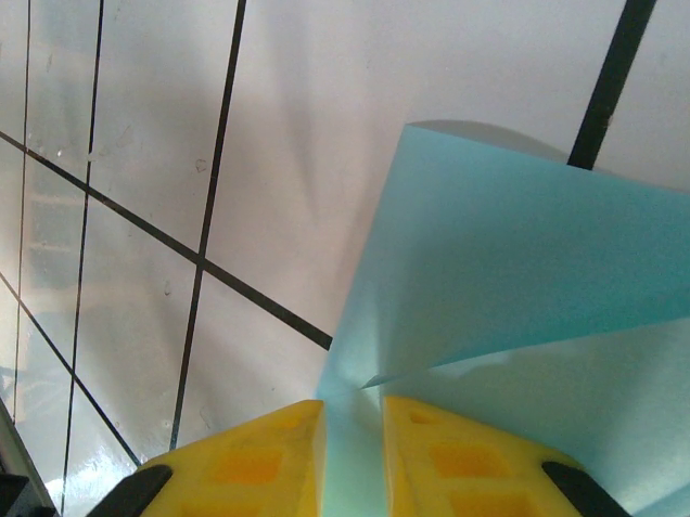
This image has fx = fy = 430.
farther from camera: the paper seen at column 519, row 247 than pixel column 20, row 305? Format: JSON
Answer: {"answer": false}
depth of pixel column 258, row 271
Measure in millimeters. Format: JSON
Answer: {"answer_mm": 122}
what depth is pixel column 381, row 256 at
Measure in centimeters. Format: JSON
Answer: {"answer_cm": 9.4}
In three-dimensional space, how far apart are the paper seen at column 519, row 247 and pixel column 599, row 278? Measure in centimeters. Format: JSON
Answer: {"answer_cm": 1.3}
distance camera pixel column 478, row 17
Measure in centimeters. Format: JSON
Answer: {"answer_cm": 7.9}
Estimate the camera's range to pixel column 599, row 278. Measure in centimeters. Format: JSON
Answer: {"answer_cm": 6.7}
